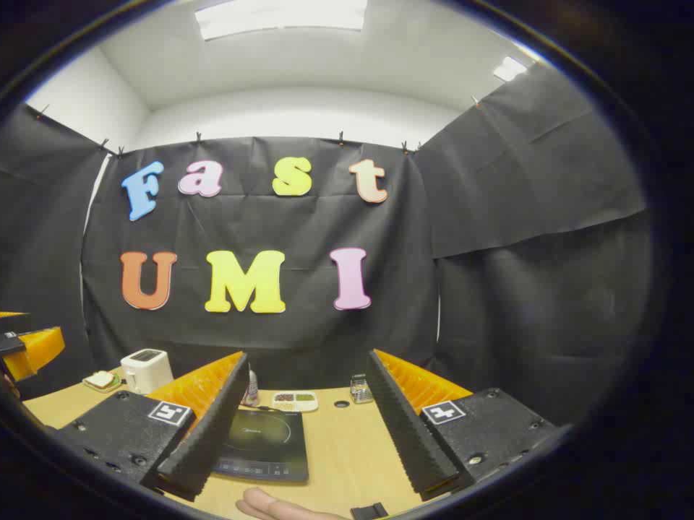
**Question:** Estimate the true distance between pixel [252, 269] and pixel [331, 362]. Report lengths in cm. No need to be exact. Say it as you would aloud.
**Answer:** Sixty centimetres

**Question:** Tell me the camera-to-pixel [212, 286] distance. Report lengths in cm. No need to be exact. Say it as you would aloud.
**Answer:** Ninety centimetres

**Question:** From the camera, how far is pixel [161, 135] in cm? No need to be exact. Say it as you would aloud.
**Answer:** Ninety-nine centimetres

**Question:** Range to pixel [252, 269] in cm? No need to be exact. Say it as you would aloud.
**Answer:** Ninety-seven centimetres

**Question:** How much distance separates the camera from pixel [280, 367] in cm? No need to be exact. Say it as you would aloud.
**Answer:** Eighty-eight centimetres

